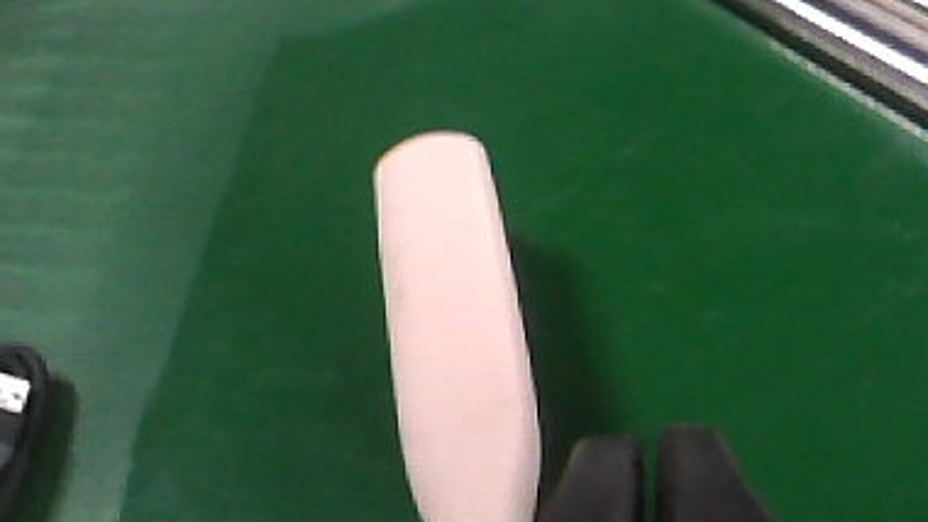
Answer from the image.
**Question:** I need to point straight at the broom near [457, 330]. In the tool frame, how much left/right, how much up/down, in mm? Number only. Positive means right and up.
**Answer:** -49, -80

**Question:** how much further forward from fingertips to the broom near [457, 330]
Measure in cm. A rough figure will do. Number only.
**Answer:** 20

